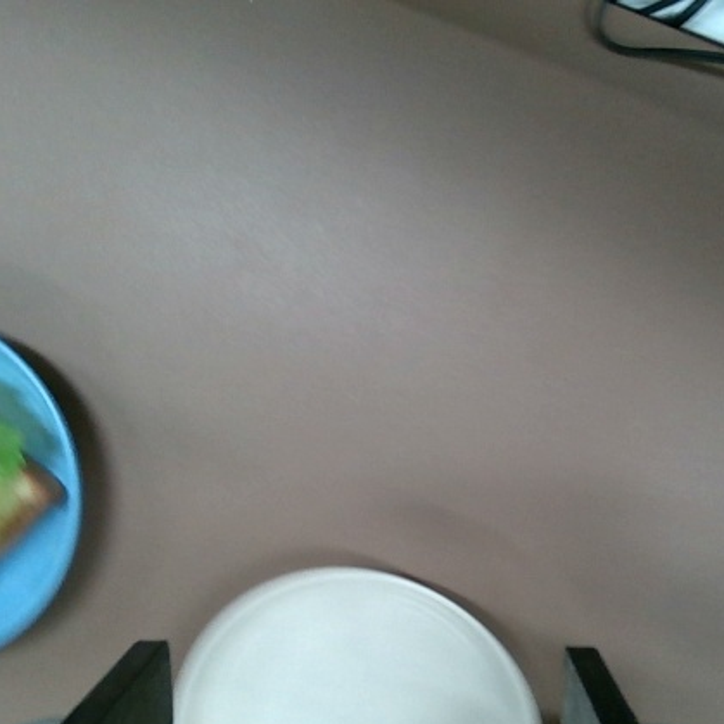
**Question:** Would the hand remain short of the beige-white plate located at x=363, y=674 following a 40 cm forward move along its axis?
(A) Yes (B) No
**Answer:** (B)

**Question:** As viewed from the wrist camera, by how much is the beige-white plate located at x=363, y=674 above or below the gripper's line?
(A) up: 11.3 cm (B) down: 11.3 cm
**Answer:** (B)

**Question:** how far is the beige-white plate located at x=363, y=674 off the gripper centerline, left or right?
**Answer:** Left: 1.8 cm

